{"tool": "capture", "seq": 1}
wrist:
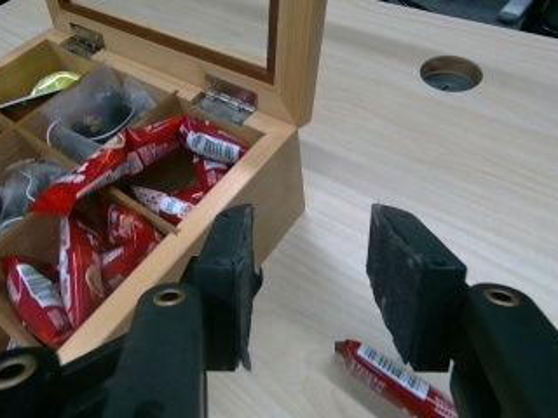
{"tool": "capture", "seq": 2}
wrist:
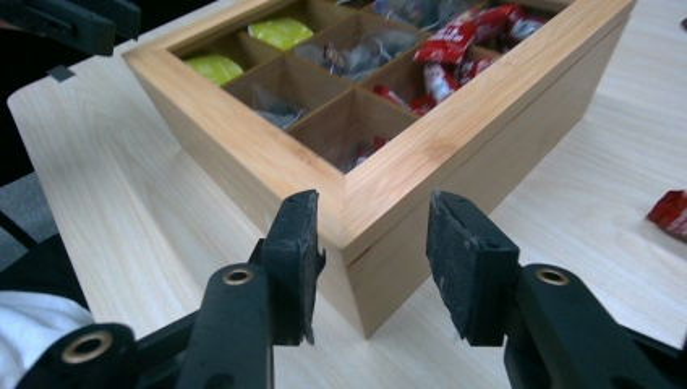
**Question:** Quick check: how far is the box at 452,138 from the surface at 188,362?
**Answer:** Straight line: 12.2 centimeters.

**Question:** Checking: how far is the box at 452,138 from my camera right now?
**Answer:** 14.1 centimeters from the camera.

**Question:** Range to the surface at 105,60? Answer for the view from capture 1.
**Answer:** It's about 25.1 centimeters away.

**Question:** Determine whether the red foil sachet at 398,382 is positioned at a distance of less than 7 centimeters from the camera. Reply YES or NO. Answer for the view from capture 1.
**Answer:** NO.

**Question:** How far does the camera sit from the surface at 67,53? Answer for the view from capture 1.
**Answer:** The surface at 67,53 sits about 27.3 centimeters away.

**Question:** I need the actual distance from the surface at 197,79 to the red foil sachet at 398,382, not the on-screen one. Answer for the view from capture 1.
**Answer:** It's about 19.1 centimeters.

